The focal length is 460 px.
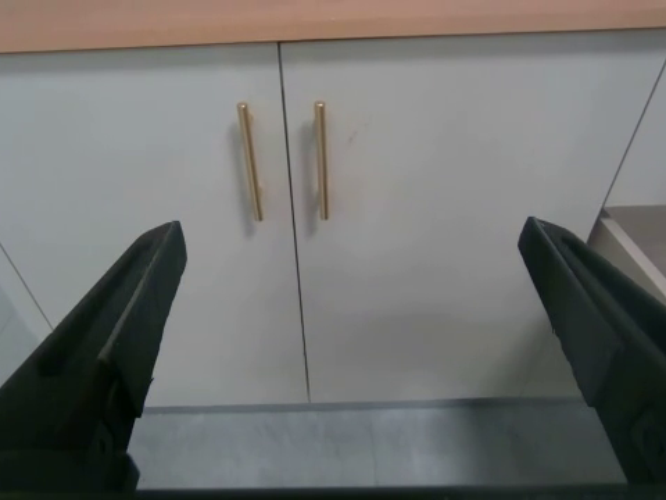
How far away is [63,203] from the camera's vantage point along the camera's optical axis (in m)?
0.554

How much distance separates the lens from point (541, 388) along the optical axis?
0.869m

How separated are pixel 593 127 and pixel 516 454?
67.1 centimetres

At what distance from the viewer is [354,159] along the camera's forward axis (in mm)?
536

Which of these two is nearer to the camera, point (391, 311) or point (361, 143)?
point (361, 143)

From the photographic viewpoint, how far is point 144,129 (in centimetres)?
49.8

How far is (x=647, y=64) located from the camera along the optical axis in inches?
18.95

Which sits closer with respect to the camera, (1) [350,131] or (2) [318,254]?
(1) [350,131]

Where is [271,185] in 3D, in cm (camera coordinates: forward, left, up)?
(55.5, 7.6, 7.9)

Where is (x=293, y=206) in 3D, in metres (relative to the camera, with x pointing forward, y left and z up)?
(0.578, 0.051, 0.056)

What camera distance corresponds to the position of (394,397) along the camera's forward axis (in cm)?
87.6

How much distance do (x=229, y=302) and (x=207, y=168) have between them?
229 mm

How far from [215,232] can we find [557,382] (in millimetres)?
684

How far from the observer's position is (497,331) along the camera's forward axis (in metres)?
0.755

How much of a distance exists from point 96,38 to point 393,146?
32.1 cm

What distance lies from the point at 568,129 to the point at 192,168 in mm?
435

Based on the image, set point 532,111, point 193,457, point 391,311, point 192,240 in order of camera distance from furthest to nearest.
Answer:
point 193,457
point 391,311
point 192,240
point 532,111

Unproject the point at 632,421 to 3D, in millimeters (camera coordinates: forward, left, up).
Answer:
(81, -53, -30)

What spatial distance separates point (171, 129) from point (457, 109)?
31.4 cm

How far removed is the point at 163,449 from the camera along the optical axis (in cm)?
91.8

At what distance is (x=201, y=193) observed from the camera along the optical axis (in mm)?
556

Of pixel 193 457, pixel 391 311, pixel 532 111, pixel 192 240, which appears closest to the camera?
pixel 532 111

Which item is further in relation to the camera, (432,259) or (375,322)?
(375,322)
